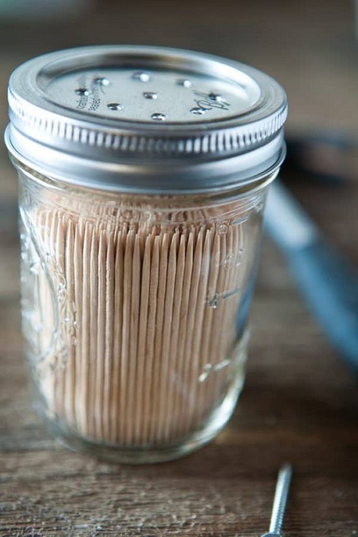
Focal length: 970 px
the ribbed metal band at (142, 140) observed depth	0.242 m
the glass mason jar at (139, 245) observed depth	0.257 m
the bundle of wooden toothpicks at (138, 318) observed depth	0.270 m
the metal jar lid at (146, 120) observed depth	0.252 m
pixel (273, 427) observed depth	0.313 m
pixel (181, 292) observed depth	0.268 m
